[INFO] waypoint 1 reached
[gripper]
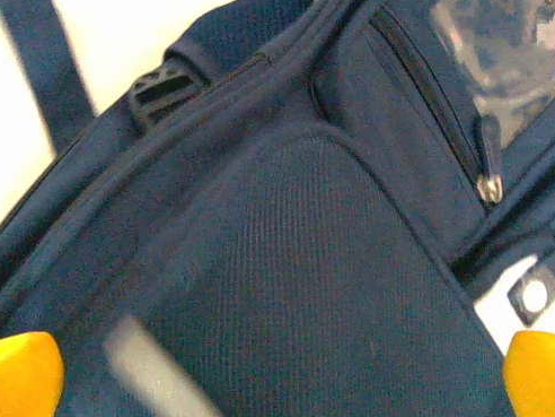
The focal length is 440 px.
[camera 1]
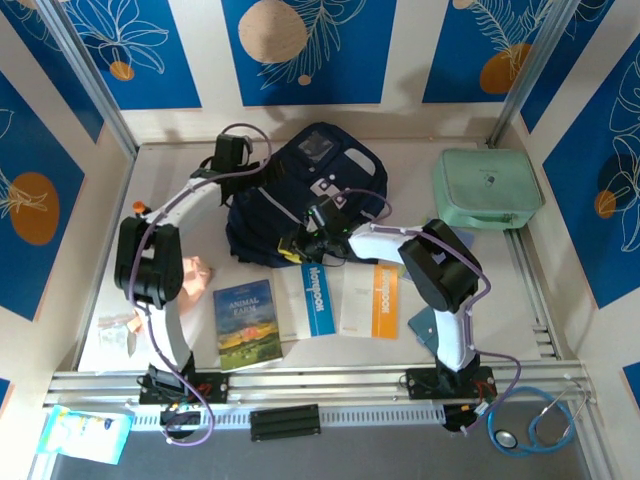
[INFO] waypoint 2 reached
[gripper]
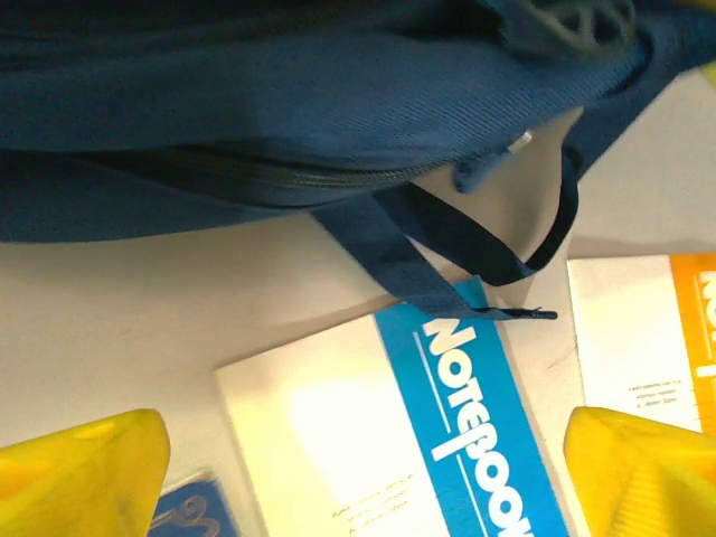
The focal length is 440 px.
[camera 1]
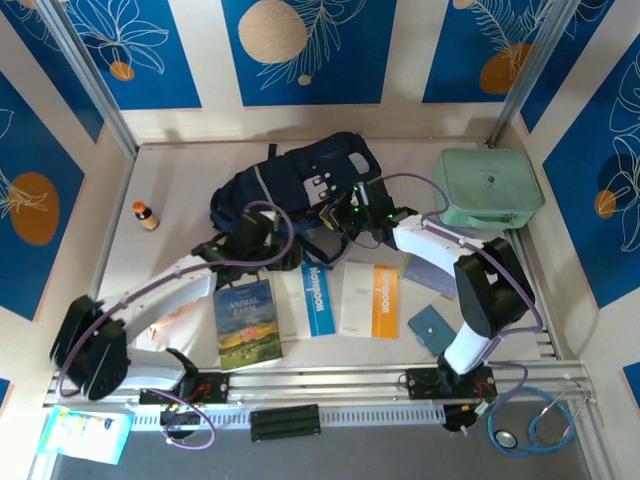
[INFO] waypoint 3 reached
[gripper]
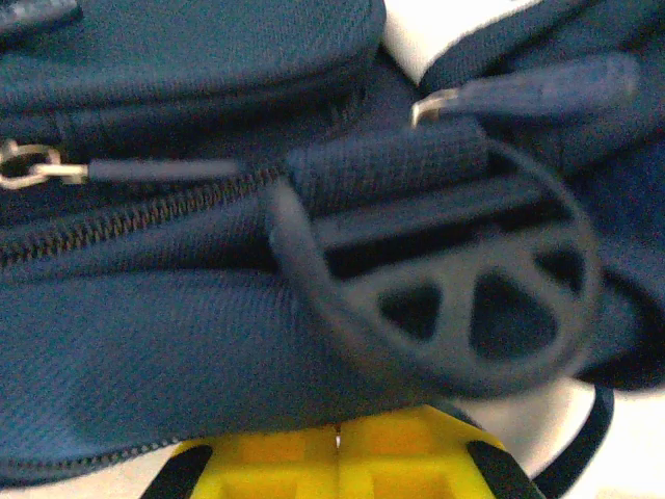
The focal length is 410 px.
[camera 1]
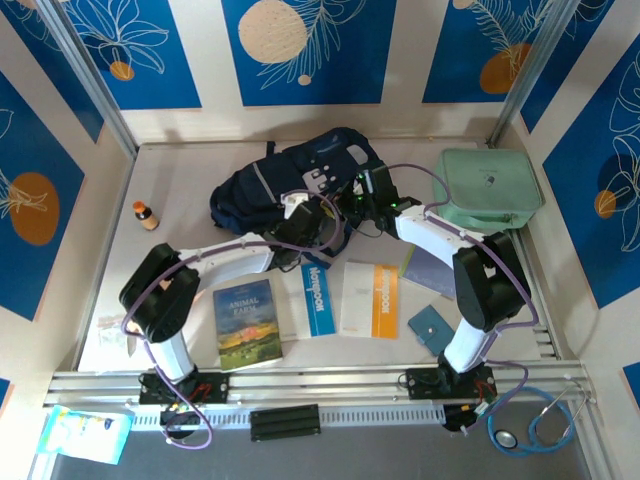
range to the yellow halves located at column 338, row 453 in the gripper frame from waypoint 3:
62 mm
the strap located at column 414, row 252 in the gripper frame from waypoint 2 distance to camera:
188 mm
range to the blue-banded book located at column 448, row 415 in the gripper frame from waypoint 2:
215 mm
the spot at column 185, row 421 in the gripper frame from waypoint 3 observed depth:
55 mm
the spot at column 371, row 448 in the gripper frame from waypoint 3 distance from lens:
64 mm
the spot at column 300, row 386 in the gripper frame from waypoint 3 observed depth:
55 mm
